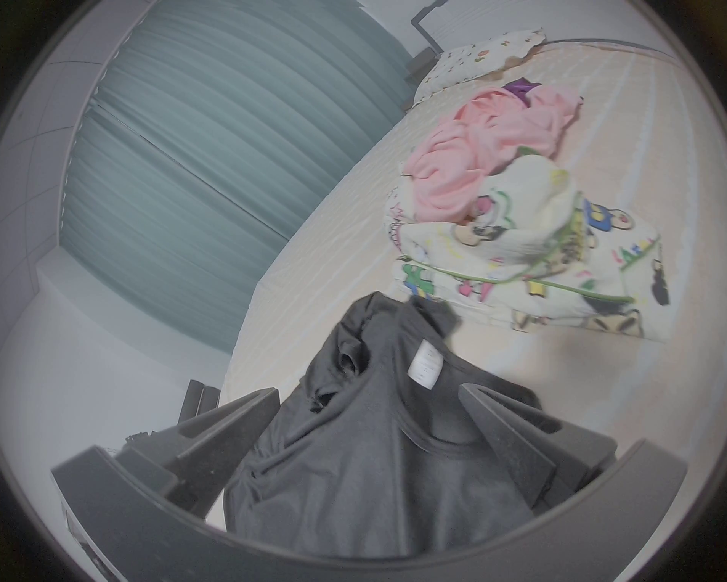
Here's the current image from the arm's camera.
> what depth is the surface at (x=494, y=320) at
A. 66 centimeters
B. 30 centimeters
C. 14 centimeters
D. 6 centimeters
C.
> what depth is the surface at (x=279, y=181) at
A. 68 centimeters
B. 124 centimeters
B.
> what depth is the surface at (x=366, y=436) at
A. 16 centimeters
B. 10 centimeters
A.
